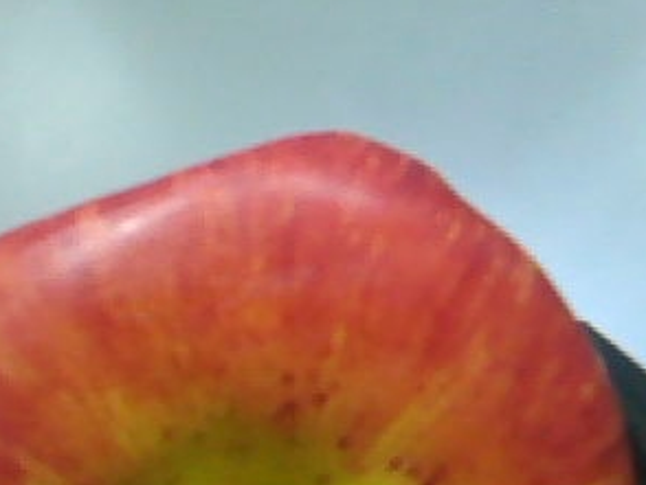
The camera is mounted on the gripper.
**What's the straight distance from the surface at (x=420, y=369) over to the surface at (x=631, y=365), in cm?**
2.8 cm

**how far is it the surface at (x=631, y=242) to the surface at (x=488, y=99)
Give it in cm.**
22.9 cm

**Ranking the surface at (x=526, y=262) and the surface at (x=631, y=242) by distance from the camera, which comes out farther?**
the surface at (x=631, y=242)

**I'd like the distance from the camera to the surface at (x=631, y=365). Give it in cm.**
10.5 cm

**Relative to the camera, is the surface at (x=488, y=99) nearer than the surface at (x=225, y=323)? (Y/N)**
N

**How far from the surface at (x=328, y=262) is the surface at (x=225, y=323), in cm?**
1.0 cm

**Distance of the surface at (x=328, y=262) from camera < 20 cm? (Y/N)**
Y

